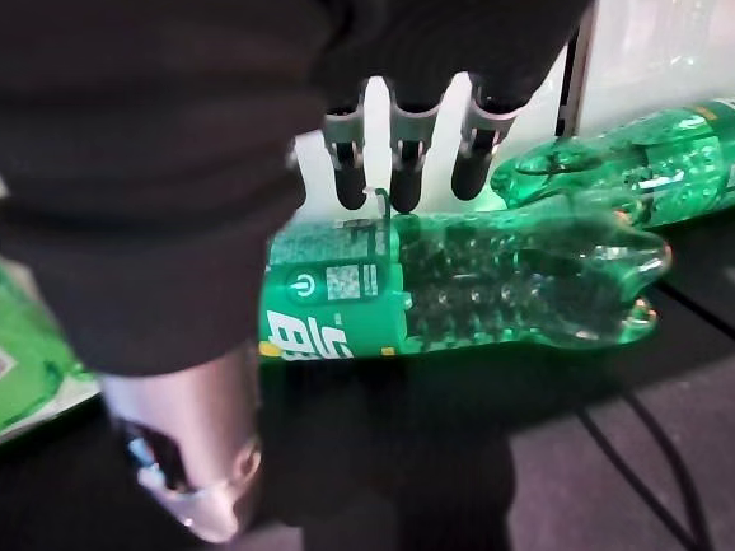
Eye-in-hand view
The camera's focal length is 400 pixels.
Checking the surface at (57, 201) against the surface at (499, 494), the farther from the camera turns out to be the surface at (499, 494).
By my estimate, the surface at (183, 449) is 2.7 inches from the camera.
Measured from the camera, the closer of the surface at (340, 355) and the surface at (118, 355) is the surface at (118, 355).
By my estimate, the surface at (731, 462) is 5.4 inches from the camera.
